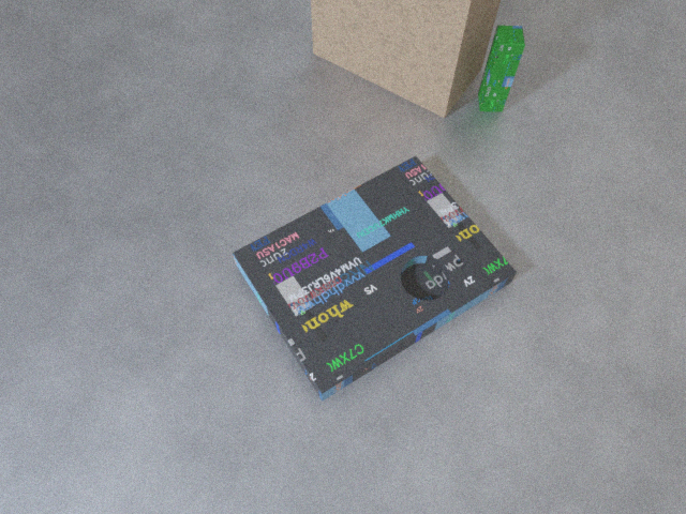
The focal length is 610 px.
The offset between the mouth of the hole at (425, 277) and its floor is 1.1 centimeters.
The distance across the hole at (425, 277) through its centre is 3.6 centimeters.
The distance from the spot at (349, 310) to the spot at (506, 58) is 23.5 centimeters.
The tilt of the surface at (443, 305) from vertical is 90 degrees.
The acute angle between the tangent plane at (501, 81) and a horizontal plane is 90 degrees.
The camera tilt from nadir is 28 degrees.
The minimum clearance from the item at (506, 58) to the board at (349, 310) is 8.7 centimeters.
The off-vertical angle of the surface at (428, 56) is 0 degrees.
